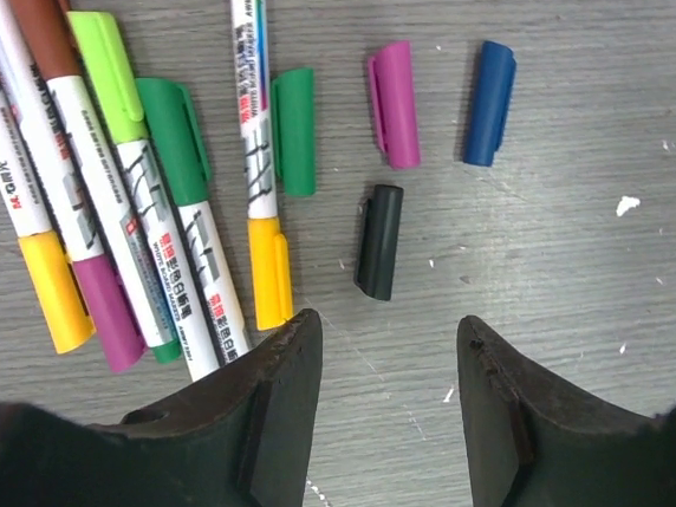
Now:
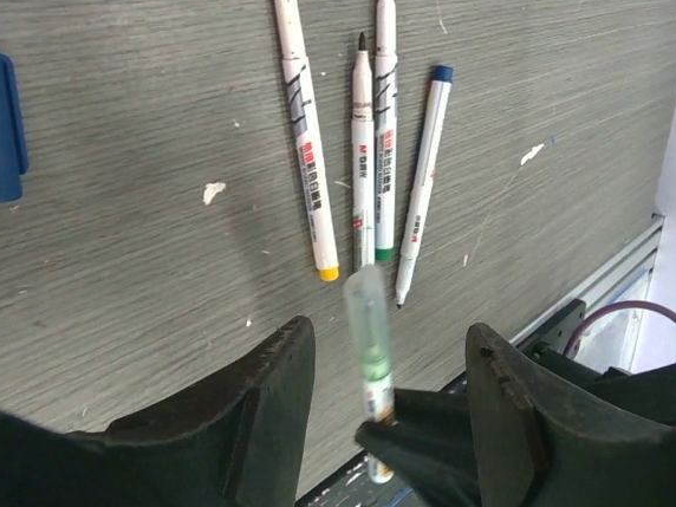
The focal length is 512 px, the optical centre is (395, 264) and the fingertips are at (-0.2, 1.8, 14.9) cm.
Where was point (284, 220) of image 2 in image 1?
out of view
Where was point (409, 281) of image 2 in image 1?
out of view
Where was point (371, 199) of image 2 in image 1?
out of view
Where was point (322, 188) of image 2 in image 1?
out of view
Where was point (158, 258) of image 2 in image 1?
[565, 253]
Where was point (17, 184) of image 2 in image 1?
[491, 158]
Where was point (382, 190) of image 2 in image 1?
out of view
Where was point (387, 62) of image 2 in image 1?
out of view
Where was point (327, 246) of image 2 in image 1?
out of view
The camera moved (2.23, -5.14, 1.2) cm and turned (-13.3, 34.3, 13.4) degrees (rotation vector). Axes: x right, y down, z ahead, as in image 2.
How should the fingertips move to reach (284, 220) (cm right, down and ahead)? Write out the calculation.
Match in image 1: out of view, so can't triangulate
Estimated depth ≈ 22.2 cm
Right of the camera = (x − centre x) × depth / focal length = (284 − 395) × 22.2 / 512 = -4.8 cm
Down from the camera = (y − centre y) × depth / focal length = (220 − 264) × 22.2 / 512 = -1.9 cm
Offset = (right, down, depth) − fingertips = (-4.8, -1.9, 22.2) − (-0.2, 1.8, 14.9) = (-4.6, -3.7, 7.3) cm
Between the fingers? no
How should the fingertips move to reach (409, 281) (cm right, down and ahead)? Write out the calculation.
Match in image 1: out of view, so can't triangulate
Estimated depth ≈ 28.6 cm
Right of the camera = (x − centre x) × depth / focal length = (409 − 395) × 28.6 / 512 = 0.8 cm
Down from the camera = (y − centre y) × depth / focal length = (281 − 264) × 28.6 / 512 = 0.9 cm
Offset = (right, down, depth) − fingertips = (0.8, 0.9, 28.6) − (-0.2, 1.8, 14.9) = (1.0, -0.9, 13.7) cm
Between the fingers? no
